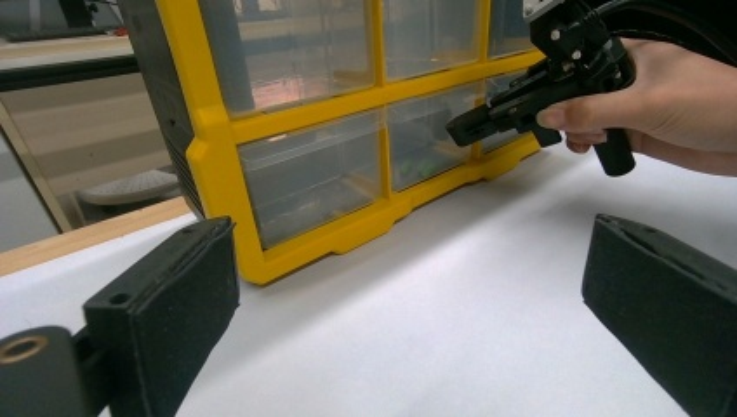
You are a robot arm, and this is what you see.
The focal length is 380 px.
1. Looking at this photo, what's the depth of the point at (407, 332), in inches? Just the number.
9.1
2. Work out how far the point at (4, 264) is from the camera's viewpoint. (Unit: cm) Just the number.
33.0
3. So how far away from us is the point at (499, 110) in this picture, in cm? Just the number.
30.6
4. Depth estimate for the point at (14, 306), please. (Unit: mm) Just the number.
277
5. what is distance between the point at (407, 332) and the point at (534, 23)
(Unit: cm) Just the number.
22.4
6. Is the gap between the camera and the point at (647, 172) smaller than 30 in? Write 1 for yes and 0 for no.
1
